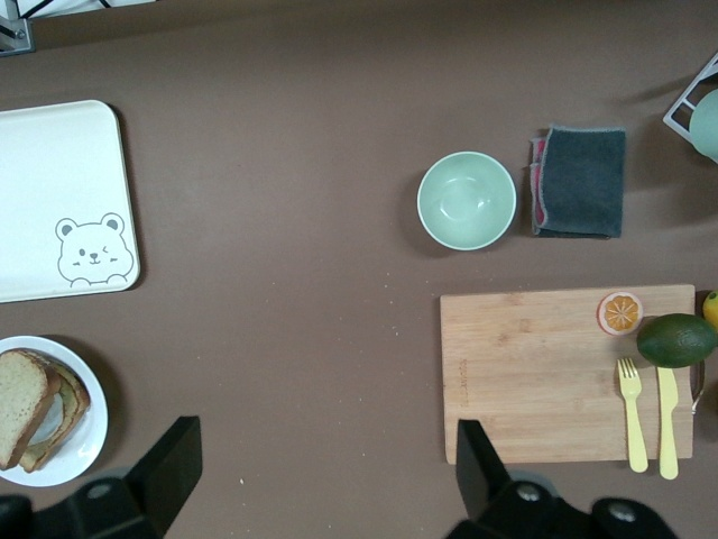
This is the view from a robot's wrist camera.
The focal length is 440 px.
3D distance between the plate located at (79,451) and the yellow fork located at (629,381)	78.8 cm
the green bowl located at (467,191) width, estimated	11.9 cm
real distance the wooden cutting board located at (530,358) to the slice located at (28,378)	68.6 cm
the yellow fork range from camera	56.8 cm
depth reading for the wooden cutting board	58.4 cm
